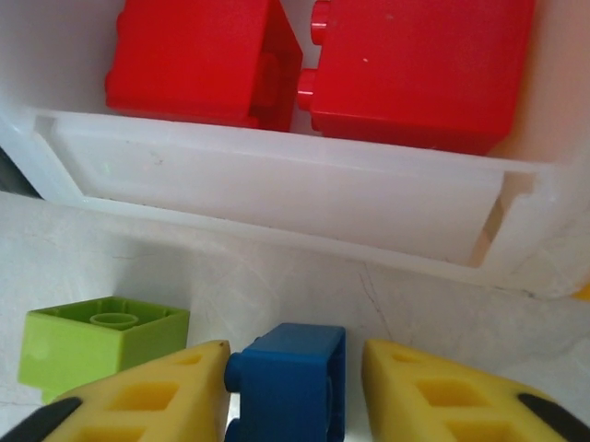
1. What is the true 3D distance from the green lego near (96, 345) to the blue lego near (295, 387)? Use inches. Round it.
Roughly 2 inches
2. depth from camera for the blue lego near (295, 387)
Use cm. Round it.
Roughly 7 centimeters
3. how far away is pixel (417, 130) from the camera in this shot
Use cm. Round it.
Roughly 7 centimeters
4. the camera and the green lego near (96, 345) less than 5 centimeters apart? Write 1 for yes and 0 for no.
0
